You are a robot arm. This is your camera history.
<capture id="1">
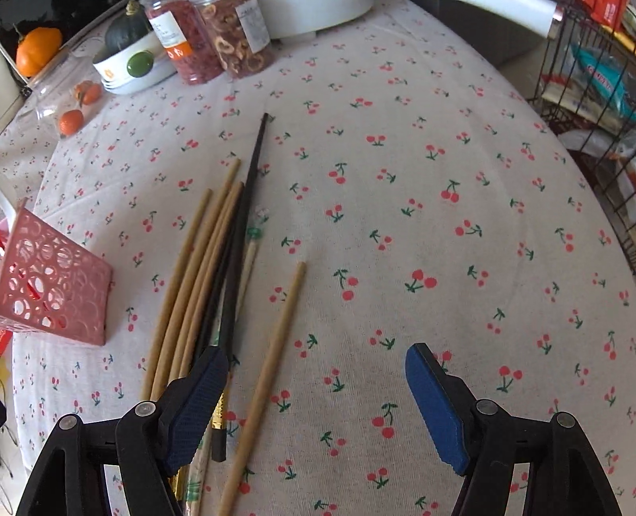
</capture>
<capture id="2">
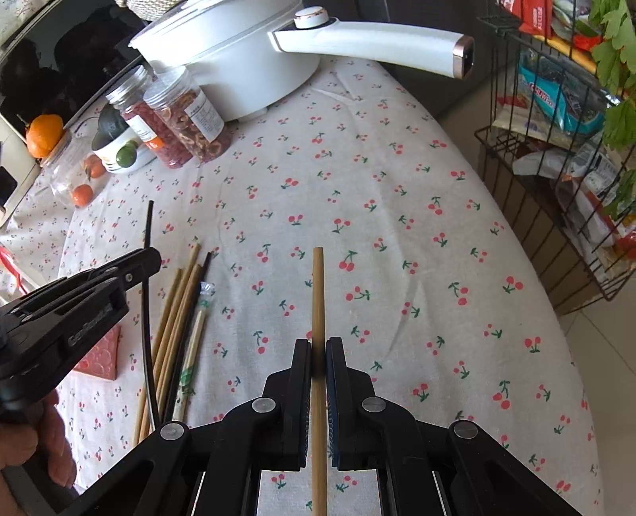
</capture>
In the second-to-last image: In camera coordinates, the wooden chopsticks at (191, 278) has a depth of 7in.
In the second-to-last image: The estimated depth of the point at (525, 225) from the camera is 6in.
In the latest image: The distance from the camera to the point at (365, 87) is 13in.
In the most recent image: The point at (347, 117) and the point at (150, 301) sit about 12in from each other.
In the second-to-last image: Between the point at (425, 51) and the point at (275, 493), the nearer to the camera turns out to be the point at (275, 493).
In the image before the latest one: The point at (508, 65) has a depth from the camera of 24in.
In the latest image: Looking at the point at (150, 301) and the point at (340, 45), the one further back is the point at (150, 301).
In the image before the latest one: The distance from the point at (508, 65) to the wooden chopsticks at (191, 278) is 41in.
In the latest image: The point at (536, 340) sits 6in from the camera.
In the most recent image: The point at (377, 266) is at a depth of 9in.
